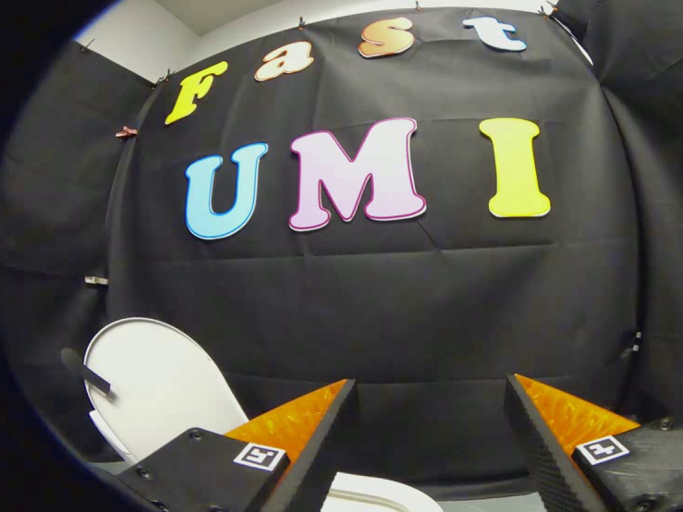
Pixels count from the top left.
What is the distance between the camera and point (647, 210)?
About 36.4 centimetres
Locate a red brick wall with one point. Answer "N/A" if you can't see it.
N/A
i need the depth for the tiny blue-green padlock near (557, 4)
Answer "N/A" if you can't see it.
N/A
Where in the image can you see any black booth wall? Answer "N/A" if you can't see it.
(405, 309)
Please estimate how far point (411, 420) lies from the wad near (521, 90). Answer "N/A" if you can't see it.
N/A
